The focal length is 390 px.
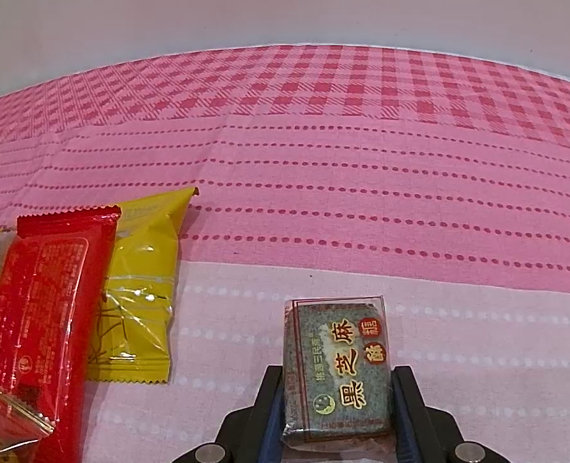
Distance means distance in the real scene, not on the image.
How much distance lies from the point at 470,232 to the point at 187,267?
0.129 metres

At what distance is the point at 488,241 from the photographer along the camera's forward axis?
0.535ft

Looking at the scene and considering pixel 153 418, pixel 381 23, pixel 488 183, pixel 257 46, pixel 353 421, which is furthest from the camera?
pixel 257 46

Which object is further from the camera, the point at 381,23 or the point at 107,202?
the point at 381,23

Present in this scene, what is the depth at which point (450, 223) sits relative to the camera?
0.567ft

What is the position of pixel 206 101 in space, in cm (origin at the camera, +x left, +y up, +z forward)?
(6.3, 10.2, 29.4)

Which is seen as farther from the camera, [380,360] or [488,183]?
[488,183]

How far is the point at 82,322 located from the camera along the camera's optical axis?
0.422 ft

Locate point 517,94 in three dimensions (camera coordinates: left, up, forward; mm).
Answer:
(-191, 123, 277)

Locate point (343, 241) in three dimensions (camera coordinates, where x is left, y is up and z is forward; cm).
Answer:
(-2.5, -0.4, 17.1)

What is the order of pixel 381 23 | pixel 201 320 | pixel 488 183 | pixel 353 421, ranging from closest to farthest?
pixel 353 421, pixel 201 320, pixel 488 183, pixel 381 23

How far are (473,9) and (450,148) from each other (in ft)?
0.711

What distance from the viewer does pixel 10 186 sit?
253 millimetres

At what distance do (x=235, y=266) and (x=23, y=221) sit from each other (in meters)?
0.106

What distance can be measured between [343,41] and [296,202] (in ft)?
0.863

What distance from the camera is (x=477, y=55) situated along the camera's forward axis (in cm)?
34.5

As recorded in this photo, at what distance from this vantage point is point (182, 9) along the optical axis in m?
0.377

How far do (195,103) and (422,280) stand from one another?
22.8 centimetres

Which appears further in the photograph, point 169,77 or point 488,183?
point 169,77

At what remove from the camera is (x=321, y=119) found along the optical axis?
25.3 cm

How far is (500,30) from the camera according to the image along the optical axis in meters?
0.319

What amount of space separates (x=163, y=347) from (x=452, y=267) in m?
0.120

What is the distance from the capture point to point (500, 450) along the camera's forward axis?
0.097 m
